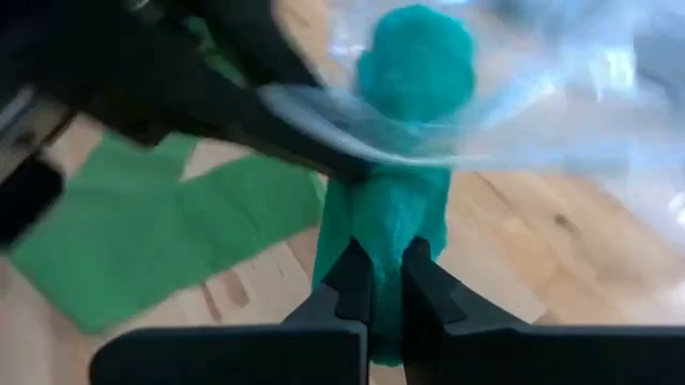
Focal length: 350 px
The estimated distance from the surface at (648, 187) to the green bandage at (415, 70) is 31.7 centimetres.
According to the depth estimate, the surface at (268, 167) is 32.4 centimetres from the camera.
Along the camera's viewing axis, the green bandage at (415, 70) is 10.8 centimetres out.
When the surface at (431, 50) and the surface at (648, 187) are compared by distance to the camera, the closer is the surface at (431, 50).
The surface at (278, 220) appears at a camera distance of 29.2 centimetres.
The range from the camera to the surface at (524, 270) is 26.5 centimetres.
